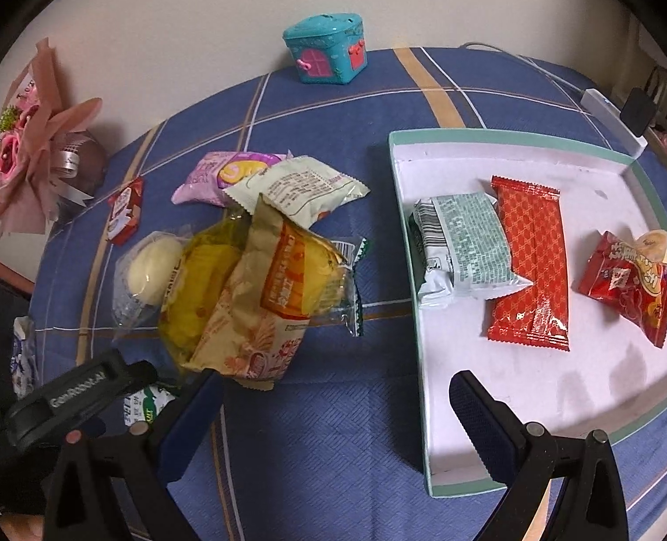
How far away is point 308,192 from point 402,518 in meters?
0.216

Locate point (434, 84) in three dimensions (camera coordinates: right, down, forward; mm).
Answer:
(116, -220, 246)

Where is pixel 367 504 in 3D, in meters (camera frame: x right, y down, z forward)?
(0.020, 0.140, 0.118)

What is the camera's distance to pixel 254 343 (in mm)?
117

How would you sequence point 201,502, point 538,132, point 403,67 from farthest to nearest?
point 403,67, point 538,132, point 201,502

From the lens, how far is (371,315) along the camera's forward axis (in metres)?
0.164

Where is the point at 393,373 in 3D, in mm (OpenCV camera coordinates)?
(35, 60, 148)

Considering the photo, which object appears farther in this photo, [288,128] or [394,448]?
[288,128]

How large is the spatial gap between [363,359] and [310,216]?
0.305 ft

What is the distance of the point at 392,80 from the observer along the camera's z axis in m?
0.263

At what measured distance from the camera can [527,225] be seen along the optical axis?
0.150 metres

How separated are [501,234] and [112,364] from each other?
0.744 ft

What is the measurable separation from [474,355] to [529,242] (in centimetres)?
8.4

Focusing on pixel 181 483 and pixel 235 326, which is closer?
pixel 235 326

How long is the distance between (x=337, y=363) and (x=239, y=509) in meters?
0.134

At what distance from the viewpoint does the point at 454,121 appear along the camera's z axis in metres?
0.215

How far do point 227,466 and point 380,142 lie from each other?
284mm

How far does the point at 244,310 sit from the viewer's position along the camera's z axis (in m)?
0.120

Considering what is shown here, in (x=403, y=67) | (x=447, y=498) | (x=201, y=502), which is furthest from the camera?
(x=403, y=67)

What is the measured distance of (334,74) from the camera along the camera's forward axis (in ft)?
0.874

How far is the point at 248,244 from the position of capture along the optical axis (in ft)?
0.393

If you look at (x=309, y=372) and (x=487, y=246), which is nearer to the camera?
(x=487, y=246)

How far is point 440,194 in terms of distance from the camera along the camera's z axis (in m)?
0.184
